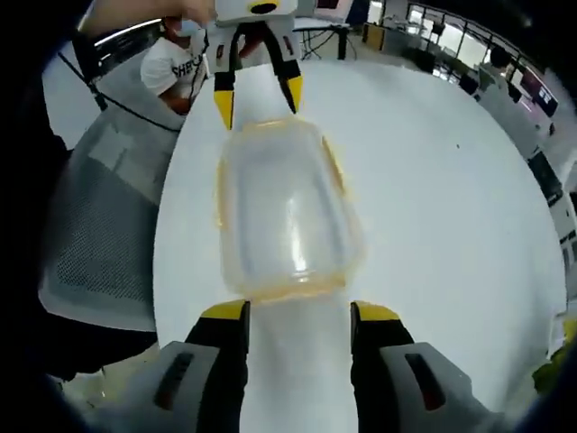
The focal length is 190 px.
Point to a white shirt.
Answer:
[176, 63]

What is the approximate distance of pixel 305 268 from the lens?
0.198m

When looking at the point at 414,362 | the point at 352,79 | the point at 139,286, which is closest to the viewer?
the point at 414,362

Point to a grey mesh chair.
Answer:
(99, 234)

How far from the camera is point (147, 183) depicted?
27.1 cm

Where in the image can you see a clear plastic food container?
(284, 212)

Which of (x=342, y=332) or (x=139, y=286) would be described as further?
(x=139, y=286)

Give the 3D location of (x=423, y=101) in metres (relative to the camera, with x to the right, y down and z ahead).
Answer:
(0.355, -0.329, 0.365)

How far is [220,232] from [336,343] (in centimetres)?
18.3

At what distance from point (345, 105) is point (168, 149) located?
15.17 inches

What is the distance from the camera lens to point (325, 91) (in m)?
0.363

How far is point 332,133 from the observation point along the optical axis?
28.9 centimetres

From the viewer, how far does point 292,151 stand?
0.897 feet

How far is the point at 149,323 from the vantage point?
16.7 centimetres

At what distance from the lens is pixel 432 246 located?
19.7 cm

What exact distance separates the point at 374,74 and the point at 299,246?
590 mm

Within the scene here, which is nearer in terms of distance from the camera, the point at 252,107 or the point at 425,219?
the point at 425,219

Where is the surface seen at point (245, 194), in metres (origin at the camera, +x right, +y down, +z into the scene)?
(-0.065, -0.034, 0.243)

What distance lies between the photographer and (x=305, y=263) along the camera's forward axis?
200 mm

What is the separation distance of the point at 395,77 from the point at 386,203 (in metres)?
0.546
